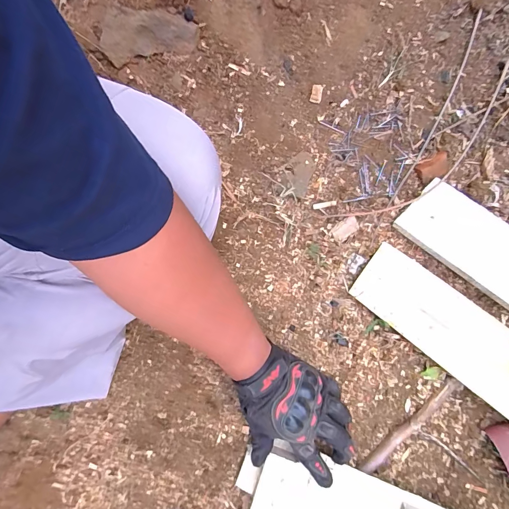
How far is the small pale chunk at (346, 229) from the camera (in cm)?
47.8
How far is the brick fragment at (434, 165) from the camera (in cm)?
49.1
